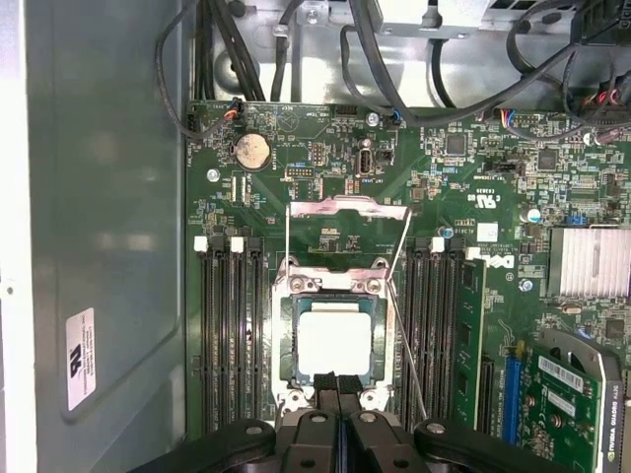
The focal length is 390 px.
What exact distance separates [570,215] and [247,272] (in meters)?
0.206

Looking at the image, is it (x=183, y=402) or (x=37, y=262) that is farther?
(x=183, y=402)

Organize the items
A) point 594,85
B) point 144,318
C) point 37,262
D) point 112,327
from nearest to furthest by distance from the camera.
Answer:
point 37,262 < point 112,327 < point 144,318 < point 594,85

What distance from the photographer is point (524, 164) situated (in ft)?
0.785

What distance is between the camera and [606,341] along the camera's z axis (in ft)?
0.826

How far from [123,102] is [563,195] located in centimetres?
25.1

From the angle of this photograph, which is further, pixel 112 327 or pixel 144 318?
pixel 144 318

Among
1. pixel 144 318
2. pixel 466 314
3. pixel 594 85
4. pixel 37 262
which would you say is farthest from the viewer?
pixel 594 85

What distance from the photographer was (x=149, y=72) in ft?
0.591

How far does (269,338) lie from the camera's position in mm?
242

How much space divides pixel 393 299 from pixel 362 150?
9.1 centimetres

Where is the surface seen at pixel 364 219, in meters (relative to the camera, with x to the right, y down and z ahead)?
(0.030, -0.014, 0.240)

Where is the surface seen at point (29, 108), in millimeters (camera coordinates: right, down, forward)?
(-65, -30, 88)

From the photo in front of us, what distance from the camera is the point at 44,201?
95 millimetres

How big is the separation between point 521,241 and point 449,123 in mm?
87

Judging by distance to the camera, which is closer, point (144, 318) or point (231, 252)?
point (144, 318)

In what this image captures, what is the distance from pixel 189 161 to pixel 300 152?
6.7cm

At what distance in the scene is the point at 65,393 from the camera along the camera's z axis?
12.2 cm

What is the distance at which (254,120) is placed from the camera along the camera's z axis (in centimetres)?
23.4

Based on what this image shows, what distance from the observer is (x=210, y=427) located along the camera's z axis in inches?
9.62

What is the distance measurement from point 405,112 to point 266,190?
91 millimetres

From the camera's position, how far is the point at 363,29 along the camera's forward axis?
164 millimetres

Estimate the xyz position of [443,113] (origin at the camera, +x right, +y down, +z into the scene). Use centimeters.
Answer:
(7.8, -7.8, 23.6)
